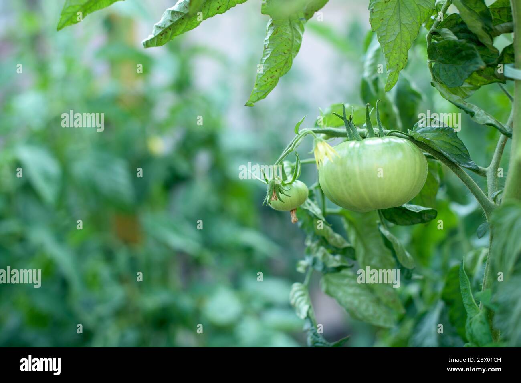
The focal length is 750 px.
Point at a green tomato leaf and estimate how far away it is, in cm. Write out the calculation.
Location: (371, 253)
Edge pixels: (354, 212), (397, 312)
Size in pixels = √((397 − 354)² + (312 − 212)²) = 109 px
Actual size ≈ 9.1 cm
Depth = focal length × actual size ÷ size in pixels = 750 × 9.1 ÷ 109 = 62.6 cm
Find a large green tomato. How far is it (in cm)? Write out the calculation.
Location: (373, 173)
Edge pixels: (320, 181), (427, 165)
Size in pixels = √((427 − 320)² + (181 − 165)²) = 108 px
Actual size ≈ 6.7 cm
Depth = focal length × actual size ÷ size in pixels = 750 × 6.7 ÷ 108 = 46.5 cm
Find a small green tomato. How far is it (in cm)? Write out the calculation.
Location: (291, 199)
Edge pixels: (281, 209), (305, 183)
Size in pixels = √((305 − 281)² + (209 − 183)²) = 35 px
Actual size ≈ 2.4 cm
Depth = focal length × actual size ÷ size in pixels = 750 × 2.4 ÷ 35 = 51.4 cm
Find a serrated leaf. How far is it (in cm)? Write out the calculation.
Location: (277, 55)
Edge pixels: (252, 105), (295, 16)
Size in pixels = √((295 − 252)² + (105 − 16)²) = 99 px
Actual size ≈ 6.8 cm
Depth = focal length × actual size ÷ size in pixels = 750 × 6.8 ÷ 99 = 51.5 cm
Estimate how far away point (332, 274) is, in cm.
63.6
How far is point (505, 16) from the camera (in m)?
0.53
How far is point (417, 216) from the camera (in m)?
0.55
